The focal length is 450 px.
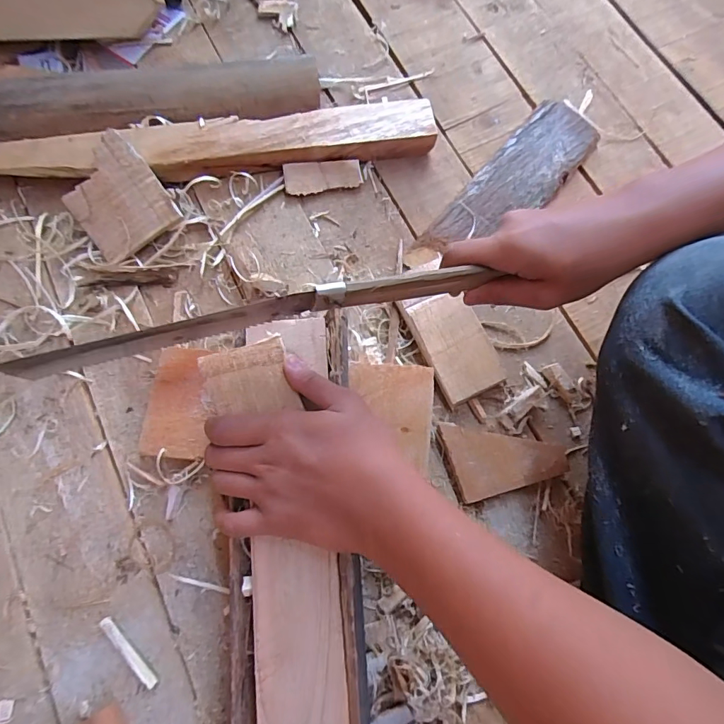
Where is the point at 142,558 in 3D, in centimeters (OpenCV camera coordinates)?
(-17.6, 15.8, 35.7)

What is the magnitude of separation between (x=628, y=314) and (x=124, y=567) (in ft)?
1.351

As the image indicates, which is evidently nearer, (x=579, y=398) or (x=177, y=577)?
(x=177, y=577)

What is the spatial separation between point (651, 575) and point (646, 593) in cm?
1.2

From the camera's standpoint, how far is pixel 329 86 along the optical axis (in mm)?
504

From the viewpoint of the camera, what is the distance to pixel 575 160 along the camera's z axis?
474 mm

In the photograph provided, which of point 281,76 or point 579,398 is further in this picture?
point 281,76

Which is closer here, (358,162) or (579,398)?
(579,398)

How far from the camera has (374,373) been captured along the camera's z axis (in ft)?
1.262

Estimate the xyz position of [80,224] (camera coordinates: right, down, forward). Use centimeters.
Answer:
(-27.0, -13.2, 42.7)

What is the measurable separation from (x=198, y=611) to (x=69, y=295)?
30.6 cm

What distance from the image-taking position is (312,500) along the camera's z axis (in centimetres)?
27.7

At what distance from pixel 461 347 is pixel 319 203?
21.0cm

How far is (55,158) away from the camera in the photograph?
0.431 meters

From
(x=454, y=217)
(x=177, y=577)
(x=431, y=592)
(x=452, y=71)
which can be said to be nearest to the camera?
(x=431, y=592)

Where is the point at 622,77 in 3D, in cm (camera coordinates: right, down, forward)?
(30.4, -33.2, 52.0)

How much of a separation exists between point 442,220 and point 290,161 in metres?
0.167

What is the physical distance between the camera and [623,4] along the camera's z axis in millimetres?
559

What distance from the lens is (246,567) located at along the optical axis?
0.311 m

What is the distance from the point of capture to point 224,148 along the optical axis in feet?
1.443

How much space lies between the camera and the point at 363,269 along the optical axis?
0.441m

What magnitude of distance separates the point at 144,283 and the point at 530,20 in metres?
0.547

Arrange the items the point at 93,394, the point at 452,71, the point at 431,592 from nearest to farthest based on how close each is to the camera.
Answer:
the point at 431,592 < the point at 93,394 < the point at 452,71
